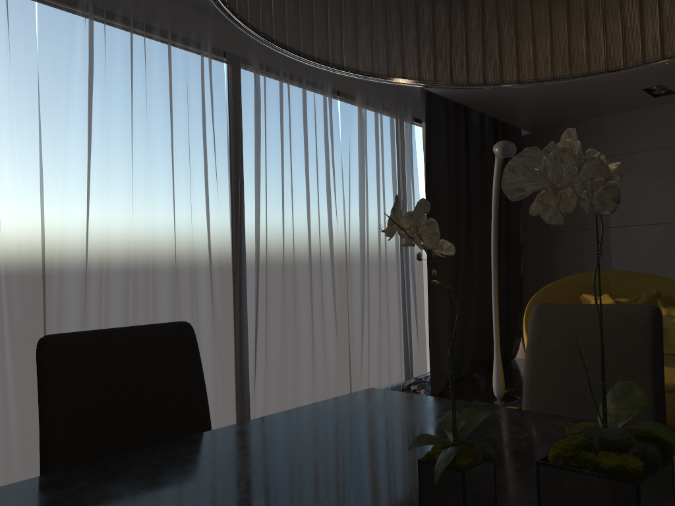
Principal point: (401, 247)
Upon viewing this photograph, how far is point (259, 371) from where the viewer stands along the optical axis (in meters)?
3.76

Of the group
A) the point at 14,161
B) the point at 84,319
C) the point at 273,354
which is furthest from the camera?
the point at 273,354

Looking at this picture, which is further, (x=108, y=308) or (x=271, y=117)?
(x=271, y=117)

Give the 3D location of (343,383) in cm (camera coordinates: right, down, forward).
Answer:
(-44, 104, 443)

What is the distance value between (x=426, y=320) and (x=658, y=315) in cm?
412

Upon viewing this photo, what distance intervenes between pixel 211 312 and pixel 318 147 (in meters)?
1.54

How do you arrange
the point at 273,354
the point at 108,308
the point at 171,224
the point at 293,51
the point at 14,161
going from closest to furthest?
the point at 293,51 < the point at 14,161 < the point at 108,308 < the point at 171,224 < the point at 273,354

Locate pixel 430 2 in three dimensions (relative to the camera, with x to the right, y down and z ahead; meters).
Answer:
(0.04, -0.31, 0.73)

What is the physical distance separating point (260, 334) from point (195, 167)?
1137mm

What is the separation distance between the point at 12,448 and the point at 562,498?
2.78m

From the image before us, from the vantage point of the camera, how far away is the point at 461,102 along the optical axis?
200 inches

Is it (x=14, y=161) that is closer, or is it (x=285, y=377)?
(x=14, y=161)

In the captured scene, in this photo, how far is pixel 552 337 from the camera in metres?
1.65

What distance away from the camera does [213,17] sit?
3596mm

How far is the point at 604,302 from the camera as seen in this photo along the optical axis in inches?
158

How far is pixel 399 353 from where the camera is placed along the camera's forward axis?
500cm

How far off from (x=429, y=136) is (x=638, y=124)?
6.81ft

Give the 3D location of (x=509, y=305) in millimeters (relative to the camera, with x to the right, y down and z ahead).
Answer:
(1155, 623, 6211)

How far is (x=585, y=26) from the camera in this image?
83 cm

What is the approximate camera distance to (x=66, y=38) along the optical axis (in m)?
2.87

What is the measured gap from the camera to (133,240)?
10.2 ft

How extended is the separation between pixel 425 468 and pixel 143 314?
2751 millimetres
